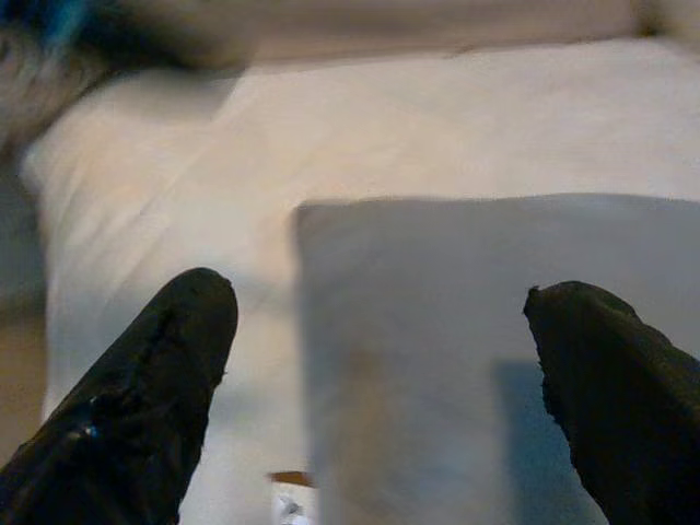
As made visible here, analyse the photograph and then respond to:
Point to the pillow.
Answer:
(459, 328)

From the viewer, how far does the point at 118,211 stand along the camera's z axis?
0.389 metres

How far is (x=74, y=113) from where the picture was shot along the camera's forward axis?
472 millimetres

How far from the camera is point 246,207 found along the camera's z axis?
39.0cm

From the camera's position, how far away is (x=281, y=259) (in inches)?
13.92

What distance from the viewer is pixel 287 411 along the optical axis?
0.907 feet

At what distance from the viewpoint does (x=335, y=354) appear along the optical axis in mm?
297

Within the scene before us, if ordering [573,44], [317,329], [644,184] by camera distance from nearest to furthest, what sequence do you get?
1. [317,329]
2. [644,184]
3. [573,44]

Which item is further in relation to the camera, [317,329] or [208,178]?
[208,178]

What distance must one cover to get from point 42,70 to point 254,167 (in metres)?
0.235

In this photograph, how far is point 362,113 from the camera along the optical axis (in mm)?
517

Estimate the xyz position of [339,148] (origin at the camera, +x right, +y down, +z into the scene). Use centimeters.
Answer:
(-1.1, -11.8, 46.4)

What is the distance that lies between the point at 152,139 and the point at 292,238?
0.645ft

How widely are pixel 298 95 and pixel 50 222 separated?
29.2 cm

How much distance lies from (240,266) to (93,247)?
136 millimetres

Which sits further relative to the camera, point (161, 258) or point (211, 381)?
point (161, 258)

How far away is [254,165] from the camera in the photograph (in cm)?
42.8

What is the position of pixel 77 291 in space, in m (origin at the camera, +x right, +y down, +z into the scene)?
(-0.226, 0.024, 0.369)
